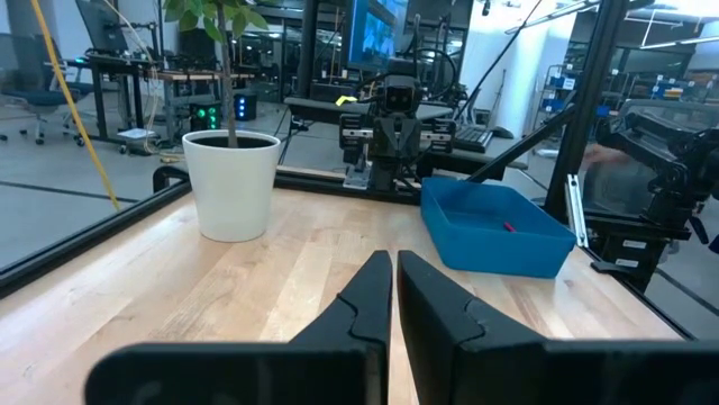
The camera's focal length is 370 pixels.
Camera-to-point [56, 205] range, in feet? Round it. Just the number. 8
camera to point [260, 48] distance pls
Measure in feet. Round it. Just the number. 17
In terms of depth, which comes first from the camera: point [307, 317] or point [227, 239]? point [307, 317]
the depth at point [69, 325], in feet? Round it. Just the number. 1
